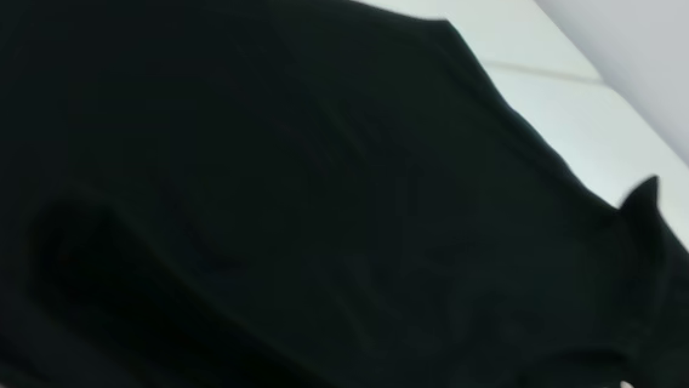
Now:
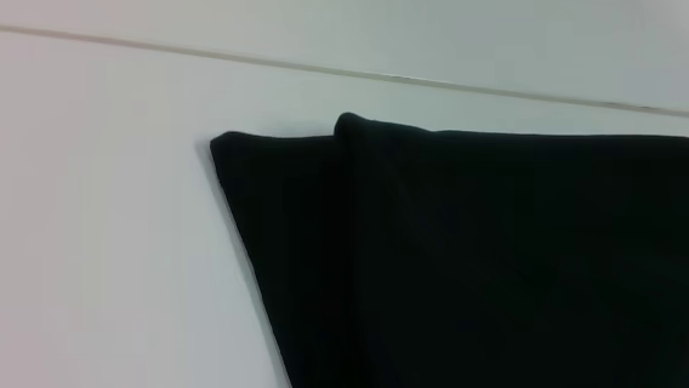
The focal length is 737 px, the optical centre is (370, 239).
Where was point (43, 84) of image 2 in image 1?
out of view
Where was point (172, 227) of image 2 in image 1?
out of view
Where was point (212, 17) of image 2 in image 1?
out of view
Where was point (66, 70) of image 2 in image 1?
out of view
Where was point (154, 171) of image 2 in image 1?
out of view
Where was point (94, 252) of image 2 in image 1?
out of view
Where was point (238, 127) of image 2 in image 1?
out of view
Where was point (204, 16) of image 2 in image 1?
out of view
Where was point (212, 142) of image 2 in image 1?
out of view
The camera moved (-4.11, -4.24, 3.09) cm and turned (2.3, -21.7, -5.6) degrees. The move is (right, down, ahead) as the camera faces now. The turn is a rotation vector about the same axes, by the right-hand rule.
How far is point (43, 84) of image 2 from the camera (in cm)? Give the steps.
Match in image 1: out of view, so can't triangulate
Estimated depth ~ 26.7 cm
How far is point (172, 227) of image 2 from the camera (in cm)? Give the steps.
Match in image 1: out of view, so can't triangulate
Estimated depth ~ 25.2 cm
